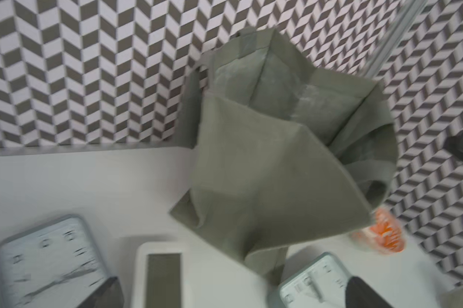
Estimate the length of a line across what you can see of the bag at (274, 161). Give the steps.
Physical span: about 31.4 cm
Edges: (227, 254), (322, 68)
Span in the image = sqrt((322 - 227)^2 + (254 - 68)^2) = 209 px
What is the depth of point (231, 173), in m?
0.323
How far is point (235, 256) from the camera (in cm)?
40.6
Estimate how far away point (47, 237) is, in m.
0.324
